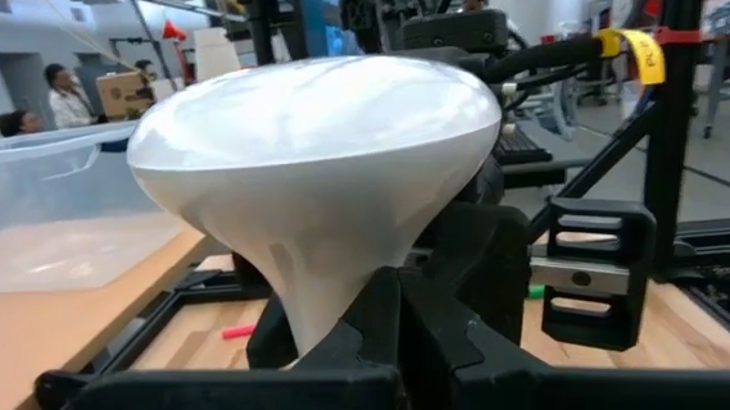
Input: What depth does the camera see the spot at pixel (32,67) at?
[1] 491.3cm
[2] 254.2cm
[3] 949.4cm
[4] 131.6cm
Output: [1]
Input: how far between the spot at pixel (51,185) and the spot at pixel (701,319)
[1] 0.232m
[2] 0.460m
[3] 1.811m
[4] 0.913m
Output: [4]
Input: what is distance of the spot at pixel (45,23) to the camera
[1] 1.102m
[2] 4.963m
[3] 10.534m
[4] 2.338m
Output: [2]
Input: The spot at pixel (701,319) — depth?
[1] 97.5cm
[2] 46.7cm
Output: [2]
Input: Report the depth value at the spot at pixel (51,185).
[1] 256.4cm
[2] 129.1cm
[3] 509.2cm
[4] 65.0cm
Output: [4]
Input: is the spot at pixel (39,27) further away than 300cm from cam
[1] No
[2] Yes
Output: [2]
